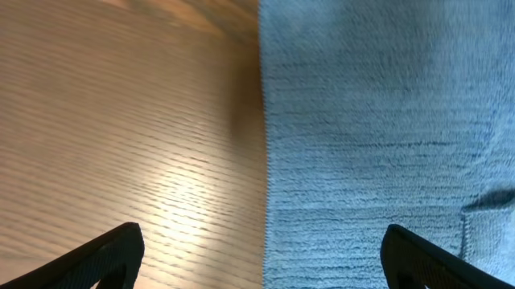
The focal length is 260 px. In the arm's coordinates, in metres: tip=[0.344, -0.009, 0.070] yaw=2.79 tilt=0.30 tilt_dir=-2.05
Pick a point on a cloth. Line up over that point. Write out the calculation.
Cloth: pixel (389, 71)
Where the gripper would land: (253, 176)
Gap right in the image ≈ 0.084 m
Gap up in the image ≈ 0.069 m
Image right, in the arm's axes = (cos(yaw), sin(yaw)) = (cos(2.79), sin(2.79)) = (-0.939, 0.344)
Image up, in the arm's axes = (-sin(yaw), cos(yaw)) = (-0.344, -0.939)
Move = gap right · image right + gap up · image up = 0.084 · (-0.939, 0.344) + 0.069 · (-0.344, -0.939) = (-0.103, -0.036) m
New position = tip + move = (0.344, -0.009) + (-0.103, -0.036) = (0.241, -0.045) m
Distance to move = √((-0.103)² + (-0.036)²) = 0.109 m
Lined up before moving (within 0.02 m)? 0.109 ≥ 0.02, so no
